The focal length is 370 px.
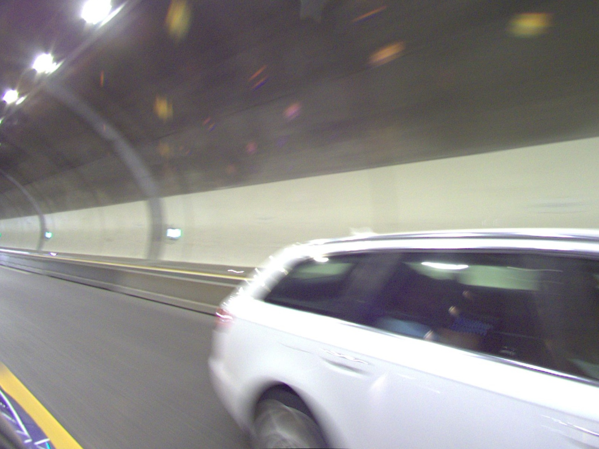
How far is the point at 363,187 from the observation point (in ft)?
34.7

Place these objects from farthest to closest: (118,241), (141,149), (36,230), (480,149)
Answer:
(36,230) → (118,241) → (141,149) → (480,149)

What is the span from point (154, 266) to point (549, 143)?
46.0 ft

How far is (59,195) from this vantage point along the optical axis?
27.1m

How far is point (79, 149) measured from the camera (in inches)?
793

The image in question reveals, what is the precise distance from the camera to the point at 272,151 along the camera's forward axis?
12.3m

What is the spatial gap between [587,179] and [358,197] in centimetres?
533

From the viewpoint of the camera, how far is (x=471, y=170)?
857cm

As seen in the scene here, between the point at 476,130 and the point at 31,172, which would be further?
the point at 31,172

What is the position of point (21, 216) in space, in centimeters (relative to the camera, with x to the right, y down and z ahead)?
(-2657, -70, 3635)

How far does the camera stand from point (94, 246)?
24.2 meters

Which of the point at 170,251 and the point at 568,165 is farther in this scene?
the point at 170,251

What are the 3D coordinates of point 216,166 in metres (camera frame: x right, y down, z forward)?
(-3.22, -2.19, 14.56)

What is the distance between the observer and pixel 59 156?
22195 millimetres

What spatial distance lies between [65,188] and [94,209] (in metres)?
3.29

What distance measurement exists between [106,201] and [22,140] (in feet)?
19.6

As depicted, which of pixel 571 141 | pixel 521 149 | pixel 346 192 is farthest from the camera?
pixel 346 192

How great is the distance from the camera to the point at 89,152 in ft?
65.1

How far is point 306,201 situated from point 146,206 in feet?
35.8

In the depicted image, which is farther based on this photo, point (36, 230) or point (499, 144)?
point (36, 230)

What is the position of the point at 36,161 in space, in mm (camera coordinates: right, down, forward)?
(-17103, -3985, 24714)

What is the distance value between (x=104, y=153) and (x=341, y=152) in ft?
45.7

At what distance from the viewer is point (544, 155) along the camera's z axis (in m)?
7.58
